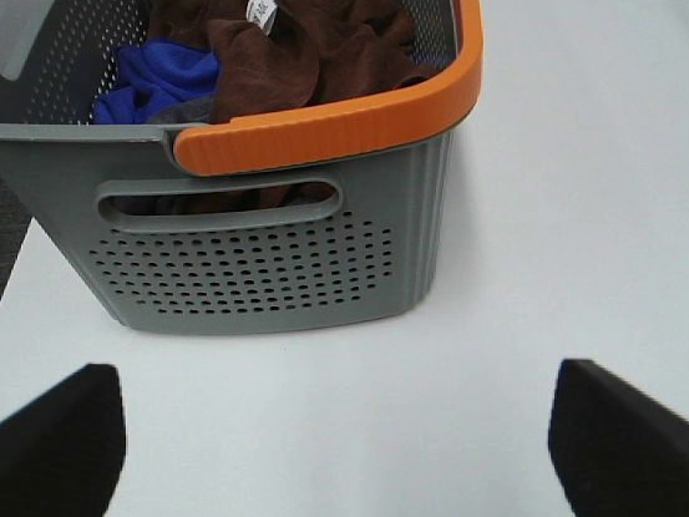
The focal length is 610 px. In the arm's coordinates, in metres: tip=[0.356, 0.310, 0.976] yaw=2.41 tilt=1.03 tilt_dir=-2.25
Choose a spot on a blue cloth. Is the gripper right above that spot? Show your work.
Blue cloth: pixel (153, 77)
Going straight down, the gripper lands: below the picture
Offset right in the picture ≈ -0.148 m
Offset up in the picture ≈ 0.334 m
Picture right, in the arm's axes = (cos(yaw), sin(yaw)) = (cos(2.41), sin(2.41)) = (-0.744, 0.668)
Picture up, in the arm's axes = (-sin(yaw), cos(yaw)) = (-0.668, -0.744)
Move = offset right × picture right + offset up × picture up = -0.148 × (-0.744, 0.668) + 0.334 × (-0.668, -0.744) = (-0.113, -0.347) m
Goal = tip + move = (0.356, 0.310) + (-0.113, -0.347) = (0.243, -0.037) m
Length of the move = √((-0.113)² + (-0.347)²) = 0.365 m
Lined up (within 0.02 m)? 0.365 ≥ 0.02, so no
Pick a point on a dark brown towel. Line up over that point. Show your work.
Dark brown towel: pixel (303, 41)
Going straight down, the gripper lands: below the picture
Offset right in the picture ≈ -0.034 m
Offset up in the picture ≈ 0.348 m
Picture right, in the arm's axes = (cos(yaw), sin(yaw)) = (cos(2.41), sin(2.41)) = (-0.744, 0.668)
Picture up, in the arm's axes = (-sin(yaw), cos(yaw)) = (-0.668, -0.744)
Move = offset right × picture right + offset up × picture up = -0.034 × (-0.744, 0.668) + 0.348 × (-0.668, -0.744) = (-0.207, -0.282) m
Goal = tip + move = (0.356, 0.310) + (-0.207, -0.282) = (0.149, 0.028) m
Length of the move = √((-0.207)² + (-0.282)²) = 0.350 m
Already lined up (within 0.02 m)? 0.350 ≥ 0.02, so no
